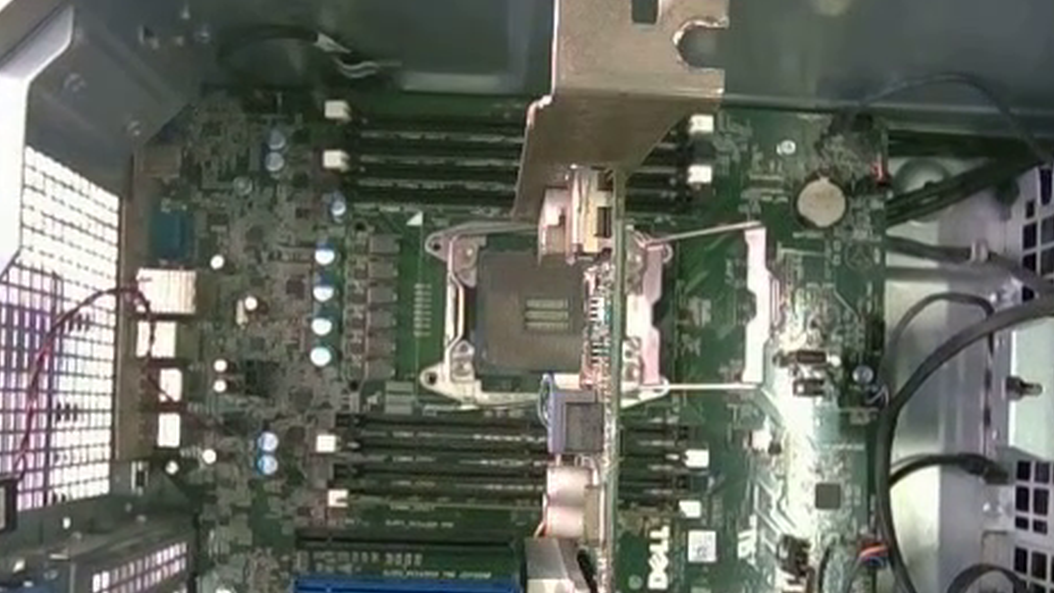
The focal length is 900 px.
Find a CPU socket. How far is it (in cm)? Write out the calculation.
Location: (512, 301)
Edge pixels: (500, 406), (507, 224)
Span in the image = √((507 - 500)² + (406 - 224)²) = 182 px
True span ≈ 7.6 cm
Depth = focal length × true span / span in the image = 900 × 7.6 / 182 = 37.6 cm
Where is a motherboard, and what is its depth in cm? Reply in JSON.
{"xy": [371, 362], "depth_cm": 37.1}
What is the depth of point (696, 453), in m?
0.36
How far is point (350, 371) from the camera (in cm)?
37.2
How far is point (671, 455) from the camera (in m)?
0.37
